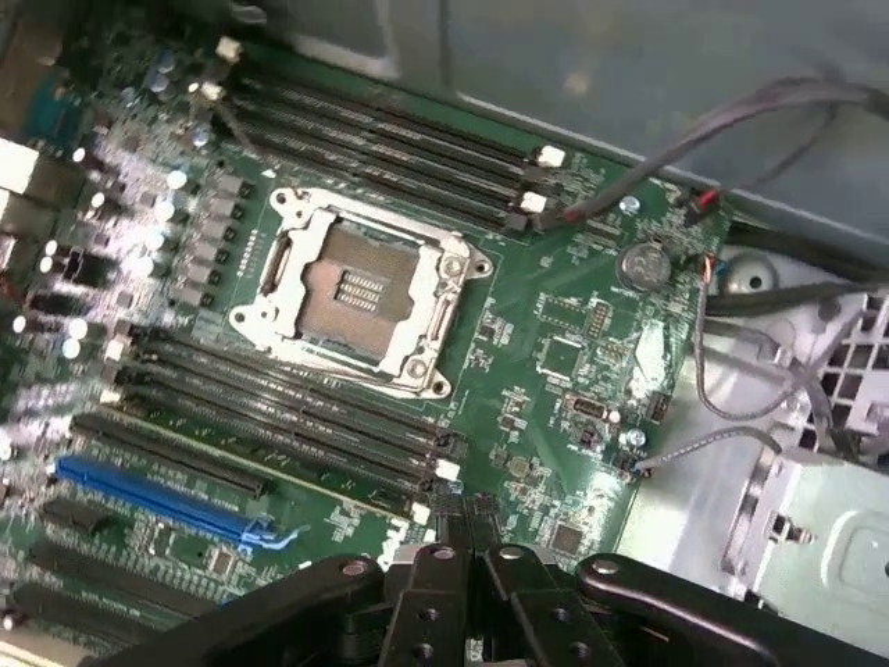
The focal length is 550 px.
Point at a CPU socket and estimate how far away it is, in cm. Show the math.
Position in the image: (359, 291)
Edge pixels: (265, 262), (450, 323)
Size in the image = √((450 − 265)² + (323 − 262)²) = 195 px
Physical size ≈ 8.4 cm
Distance from the camera = focal length × physical size ÷ size in the image = 550 × 8.4 ÷ 195 = 23.7 cm
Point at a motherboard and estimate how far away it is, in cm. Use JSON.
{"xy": [303, 313], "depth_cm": 23.9}
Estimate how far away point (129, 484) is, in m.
0.236
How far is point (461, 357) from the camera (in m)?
0.239
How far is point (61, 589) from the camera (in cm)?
24.4
